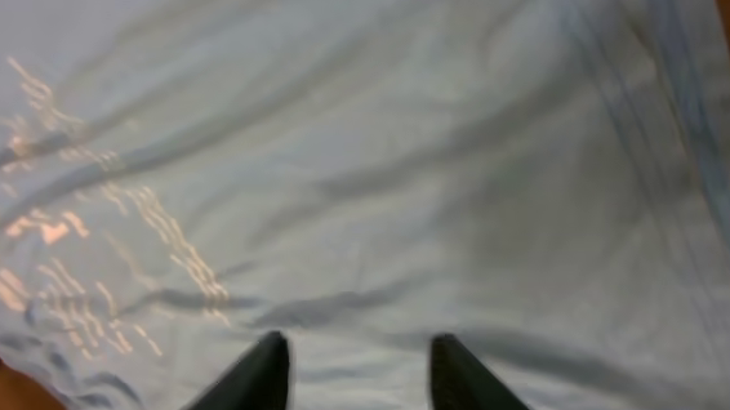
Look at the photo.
### Tell me if the flat blue cloth seen at x=363, y=164 is beyond 400 mm from the camera. Write 1 for yes and 0 for no.
0

